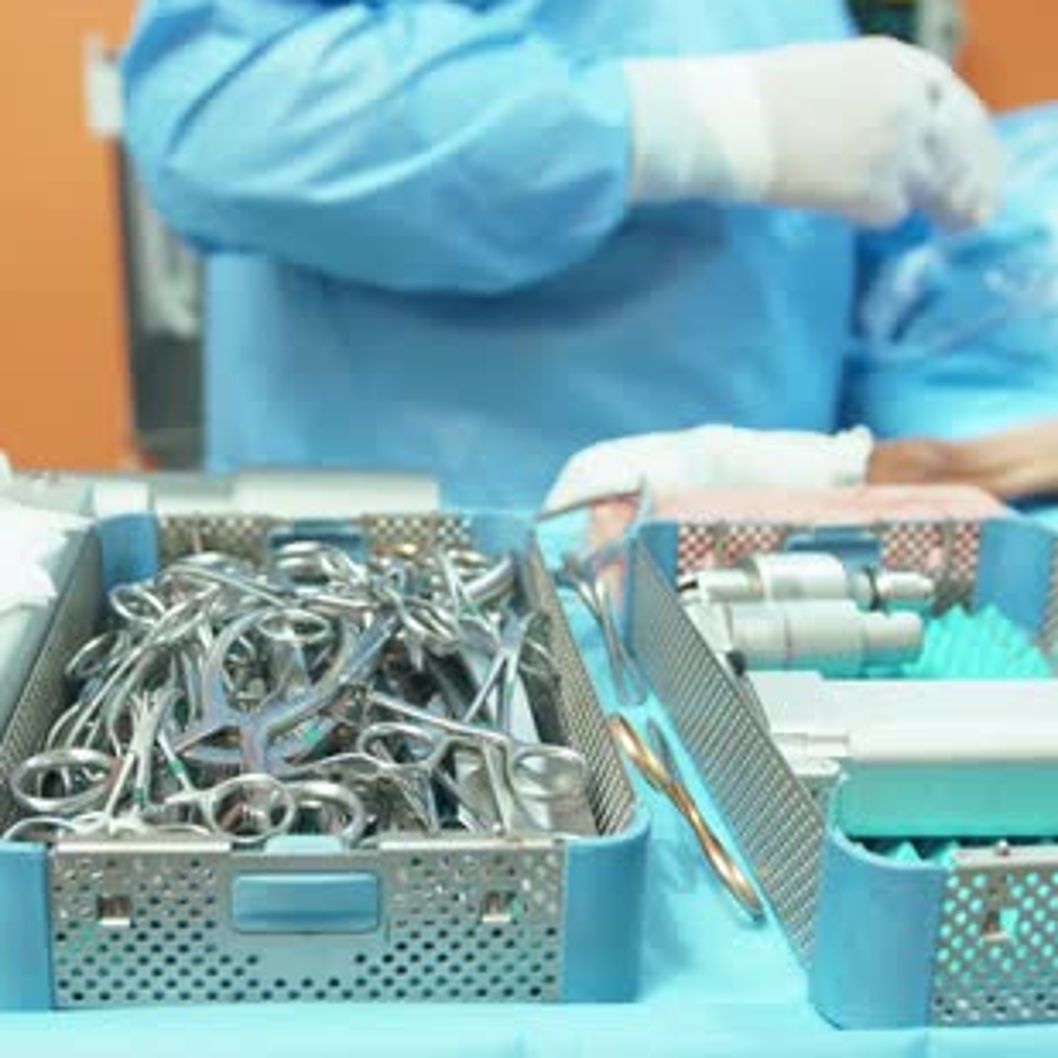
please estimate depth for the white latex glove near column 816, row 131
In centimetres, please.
135.9 centimetres from the camera.
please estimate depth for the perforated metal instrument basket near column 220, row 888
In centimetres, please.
82.1 centimetres.
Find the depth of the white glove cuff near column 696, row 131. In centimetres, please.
I'd estimate 134.5 centimetres.
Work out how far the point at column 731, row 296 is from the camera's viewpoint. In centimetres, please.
149.2 centimetres from the camera.
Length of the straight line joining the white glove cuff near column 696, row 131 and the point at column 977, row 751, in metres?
Around 0.537 metres, point to point.
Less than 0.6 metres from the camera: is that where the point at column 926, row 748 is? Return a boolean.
False
